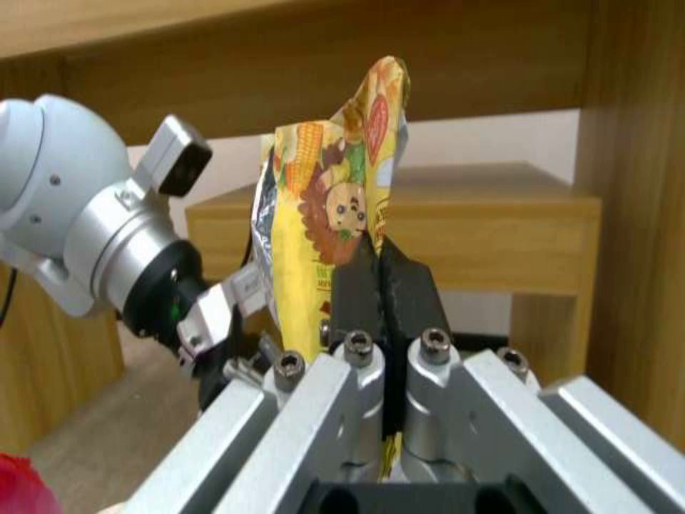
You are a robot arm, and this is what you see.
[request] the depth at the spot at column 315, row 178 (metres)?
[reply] Roughly 0.161 m.
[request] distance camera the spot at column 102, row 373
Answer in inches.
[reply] Roughly 41.6 in.
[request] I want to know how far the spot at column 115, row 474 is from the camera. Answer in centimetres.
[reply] Roughly 80.7 cm.
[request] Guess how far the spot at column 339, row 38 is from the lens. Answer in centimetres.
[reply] Roughly 75.1 cm.
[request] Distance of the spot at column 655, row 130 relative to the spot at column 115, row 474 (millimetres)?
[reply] Roughly 1137 mm.
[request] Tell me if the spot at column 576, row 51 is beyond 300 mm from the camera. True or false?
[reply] True.
